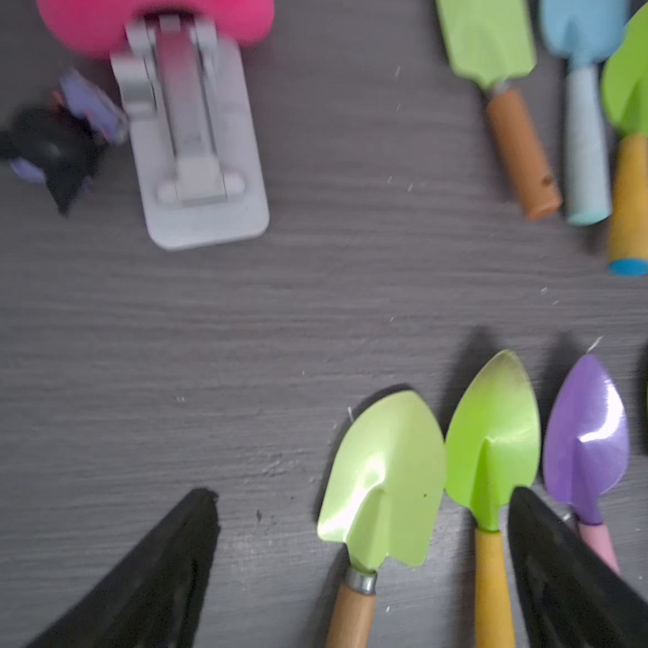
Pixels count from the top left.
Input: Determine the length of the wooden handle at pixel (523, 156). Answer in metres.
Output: 0.081 m
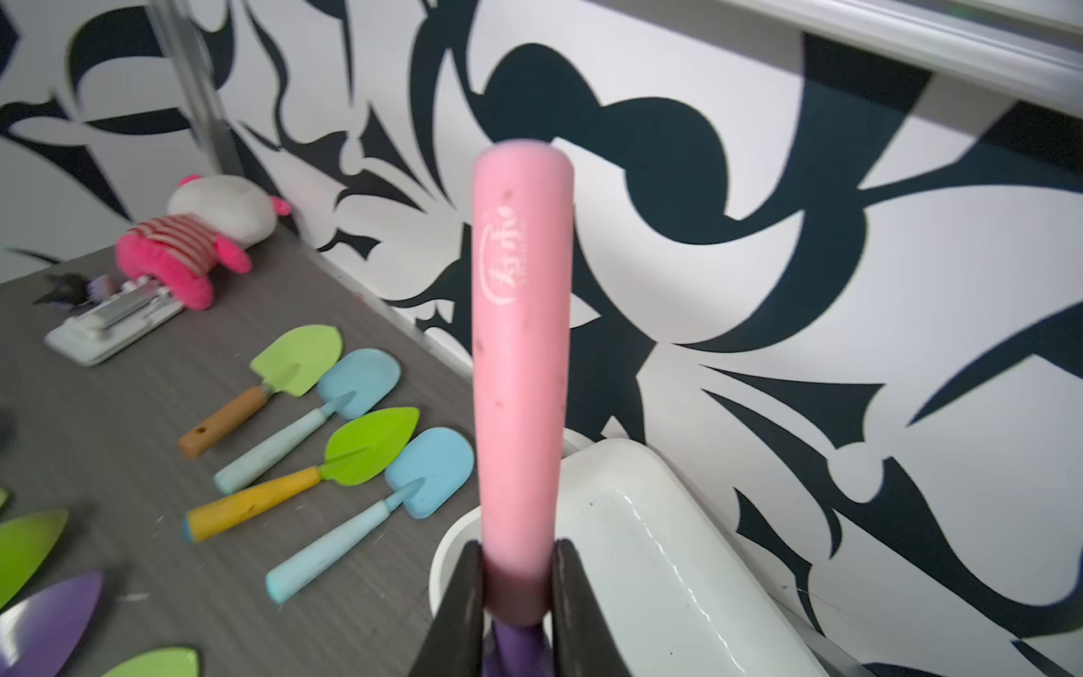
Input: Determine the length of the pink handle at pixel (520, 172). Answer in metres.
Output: 0.092 m
